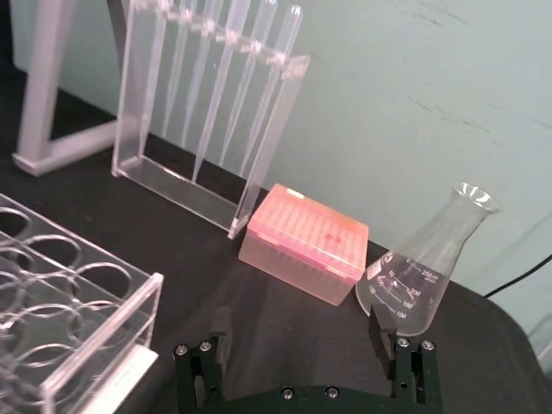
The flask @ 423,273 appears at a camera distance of 29.9 centimetres.
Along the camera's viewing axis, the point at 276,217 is 32.4 centimetres out.
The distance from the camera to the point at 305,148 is 74.1 centimetres.
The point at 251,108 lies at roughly 72.4 centimetres from the camera.
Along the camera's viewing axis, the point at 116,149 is 36.5 centimetres out.
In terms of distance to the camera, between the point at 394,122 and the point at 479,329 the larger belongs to the point at 394,122.
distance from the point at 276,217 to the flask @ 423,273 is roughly 14.1 centimetres
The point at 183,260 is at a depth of 31.1 centimetres.
